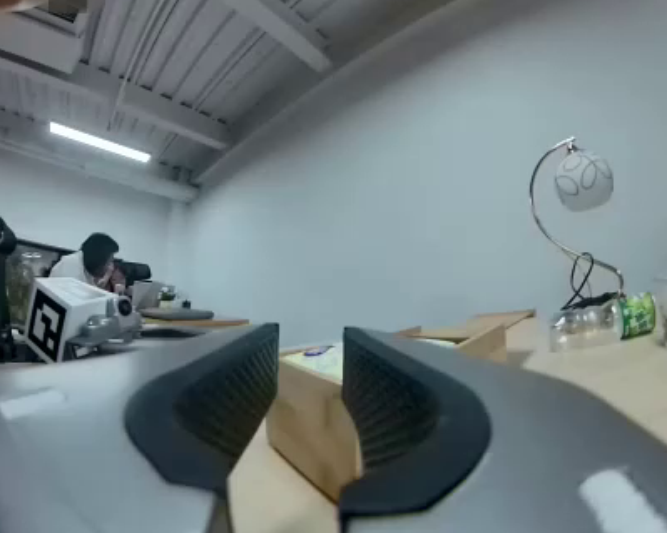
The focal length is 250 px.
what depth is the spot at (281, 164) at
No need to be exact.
203 centimeters
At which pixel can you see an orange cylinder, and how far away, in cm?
no orange cylinder in this image
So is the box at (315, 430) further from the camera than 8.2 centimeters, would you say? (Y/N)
Y
